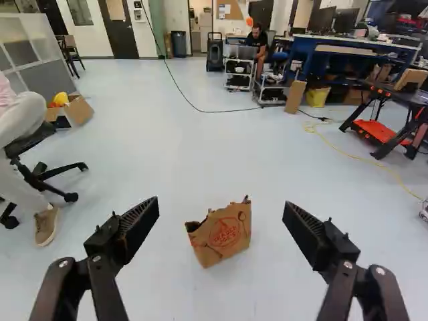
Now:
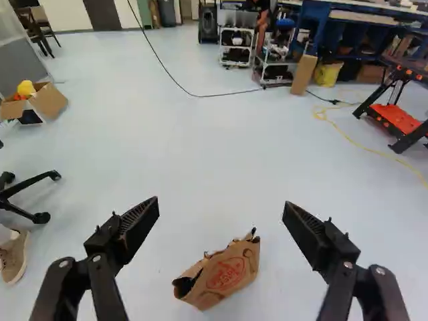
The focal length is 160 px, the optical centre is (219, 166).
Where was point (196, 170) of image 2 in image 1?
[202, 167]
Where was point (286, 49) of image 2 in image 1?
[281, 76]
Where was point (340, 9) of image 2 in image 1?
[325, 44]
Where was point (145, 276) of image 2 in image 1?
[157, 243]
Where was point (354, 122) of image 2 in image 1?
[340, 135]
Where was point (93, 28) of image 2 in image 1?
[114, 55]
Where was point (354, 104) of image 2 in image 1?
[341, 121]
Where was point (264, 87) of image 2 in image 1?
[262, 107]
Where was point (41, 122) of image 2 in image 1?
[70, 127]
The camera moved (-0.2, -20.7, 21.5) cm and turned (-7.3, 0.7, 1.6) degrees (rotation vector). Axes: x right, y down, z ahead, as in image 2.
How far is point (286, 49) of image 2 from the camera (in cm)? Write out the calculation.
Same point in image 1: (281, 76)
Lens distortion: small
With the camera's turn undone = (281, 76) rotated by (7.3, -0.7, -1.6) degrees = (281, 46)
Disparity in x = 281 - 286 = -5 px, too small to triangulate
Depth ≈ 240.8 cm
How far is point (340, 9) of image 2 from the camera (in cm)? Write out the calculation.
Same point in image 1: (325, 44)
Lens distortion: too large to triangulate
Depth ≈ 185.9 cm
